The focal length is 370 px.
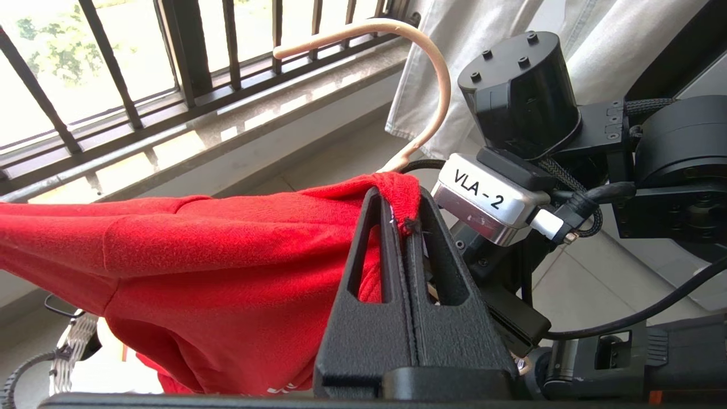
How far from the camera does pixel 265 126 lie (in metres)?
1.029

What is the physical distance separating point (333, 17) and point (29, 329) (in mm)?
1159

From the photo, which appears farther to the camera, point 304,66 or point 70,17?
point 304,66

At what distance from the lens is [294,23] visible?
1.033 m

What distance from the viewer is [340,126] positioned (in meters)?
1.337

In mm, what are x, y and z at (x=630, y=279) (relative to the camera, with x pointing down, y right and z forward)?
(266, 1037, 1422)

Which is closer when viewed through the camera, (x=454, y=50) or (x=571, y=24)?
(x=571, y=24)

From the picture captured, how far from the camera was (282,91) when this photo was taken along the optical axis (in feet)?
3.590

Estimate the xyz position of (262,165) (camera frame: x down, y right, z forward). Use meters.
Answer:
(-0.144, -0.321, 1.161)

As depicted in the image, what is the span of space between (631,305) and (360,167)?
44.20 inches

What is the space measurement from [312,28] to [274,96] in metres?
0.221

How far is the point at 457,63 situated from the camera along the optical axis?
0.696 meters

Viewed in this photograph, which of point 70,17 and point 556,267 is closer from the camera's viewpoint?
point 70,17

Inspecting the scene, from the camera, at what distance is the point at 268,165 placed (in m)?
1.187

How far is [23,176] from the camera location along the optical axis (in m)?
0.734

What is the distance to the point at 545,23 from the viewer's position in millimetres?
643

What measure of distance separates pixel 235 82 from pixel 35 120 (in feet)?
1.399
